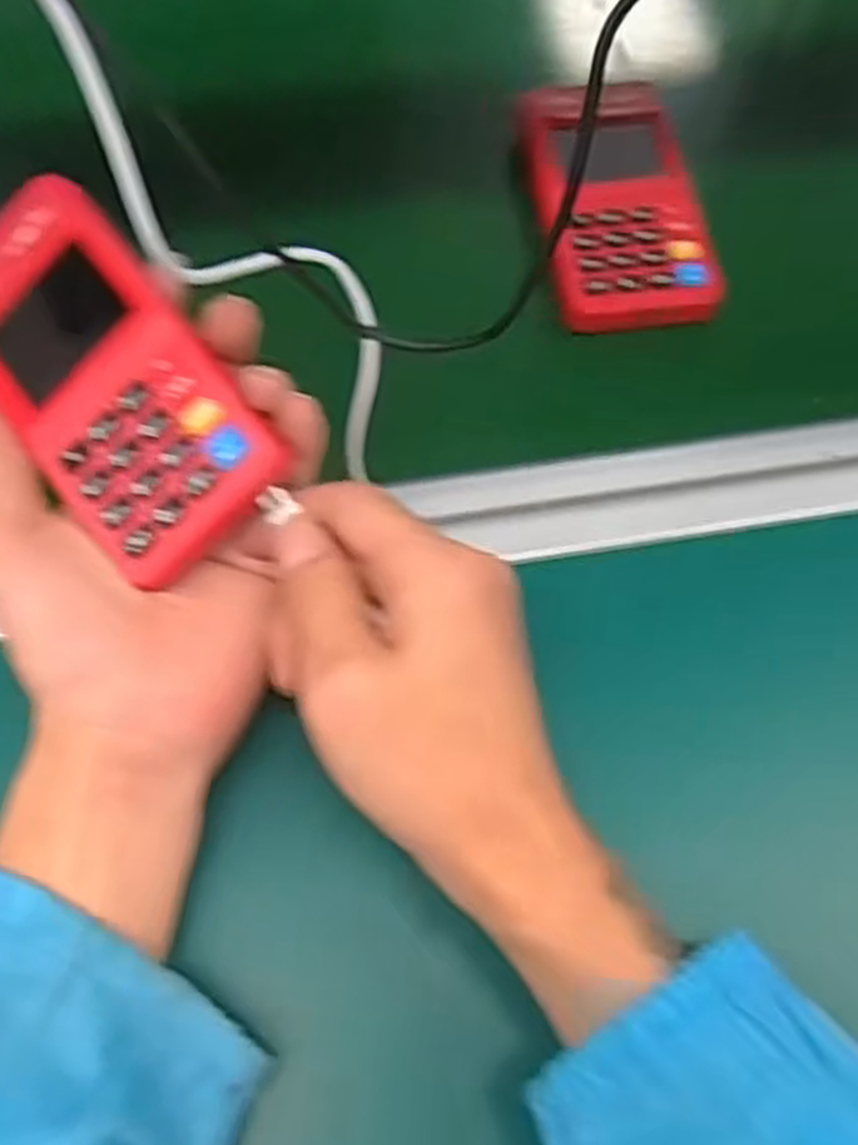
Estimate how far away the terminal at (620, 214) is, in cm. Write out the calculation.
Opposite edges: (577, 86), (644, 328)
Physical size ≈ 11.6 cm
Size in pixels = √((644 - 577)² + (328 - 86)²) = 251 px
Focal length ≈ 1000 px
Distance from the camera = focal length · physical size / size in pixels = 1000 · 11.6 / 251 = 46.2 cm
